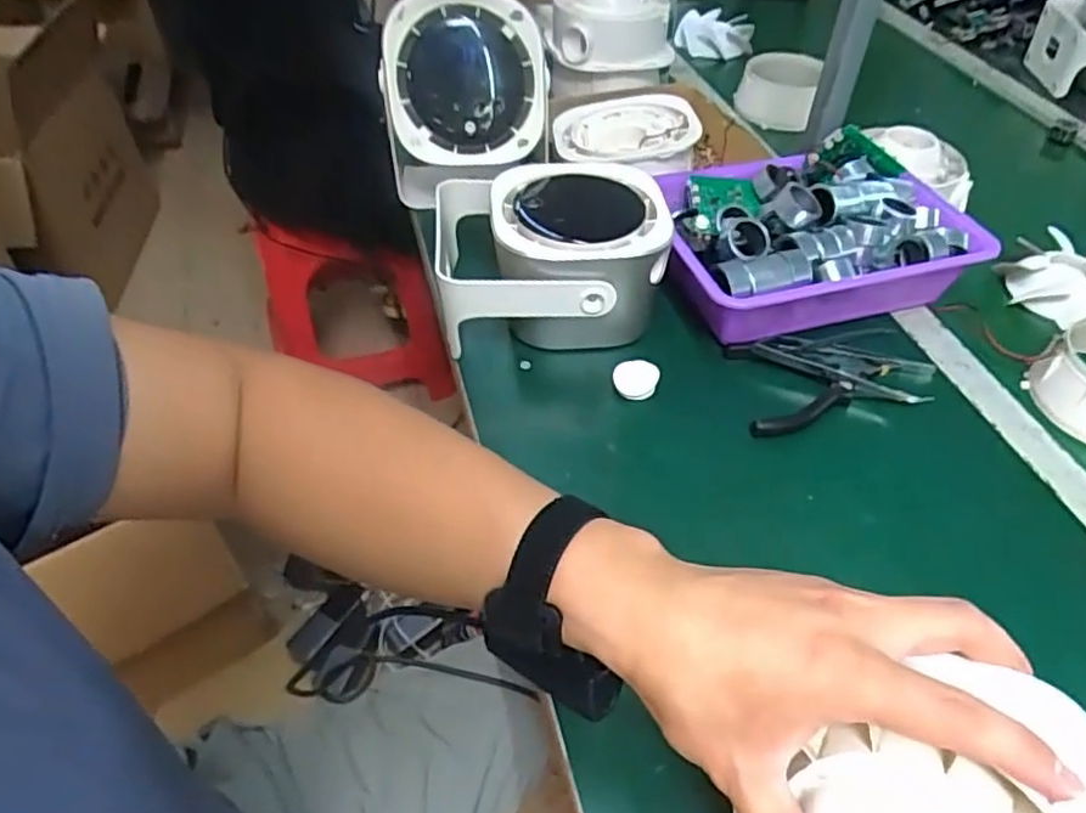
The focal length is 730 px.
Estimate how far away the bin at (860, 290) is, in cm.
65.8
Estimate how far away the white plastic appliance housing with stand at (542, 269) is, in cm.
60.8
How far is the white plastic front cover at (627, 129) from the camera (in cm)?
70.9
